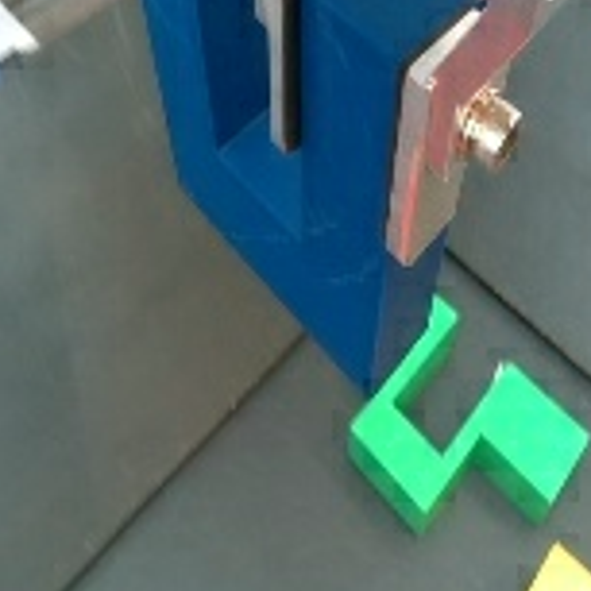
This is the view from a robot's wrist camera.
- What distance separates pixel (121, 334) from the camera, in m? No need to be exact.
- 0.38 meters.
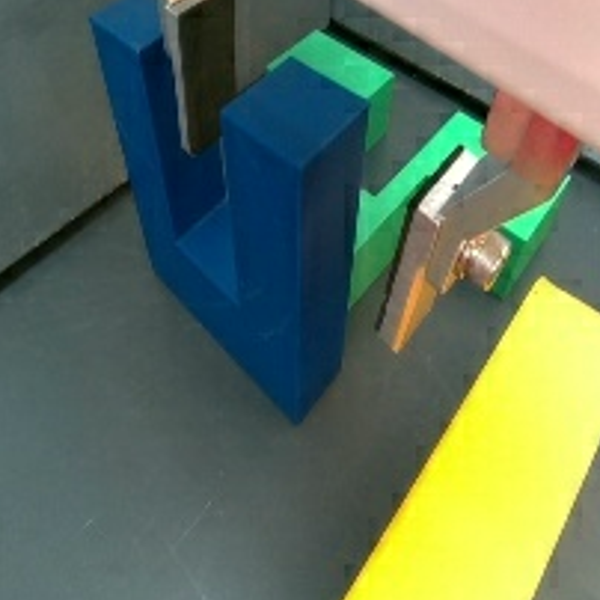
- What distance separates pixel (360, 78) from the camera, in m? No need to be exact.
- 0.27 meters.
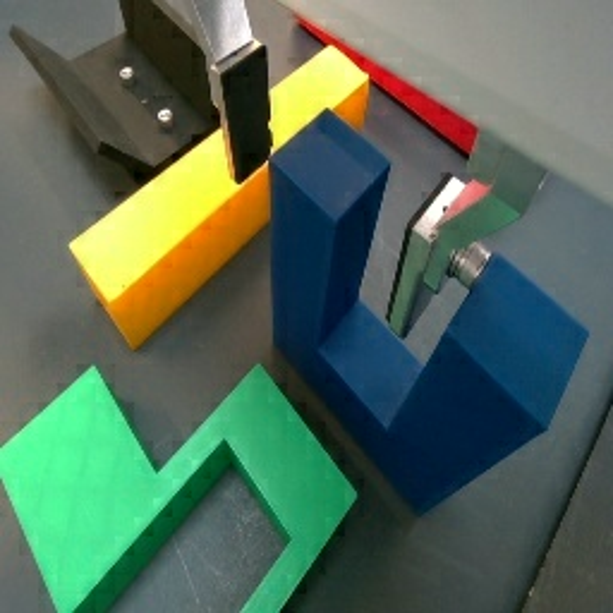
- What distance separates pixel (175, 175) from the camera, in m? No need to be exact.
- 0.21 meters.
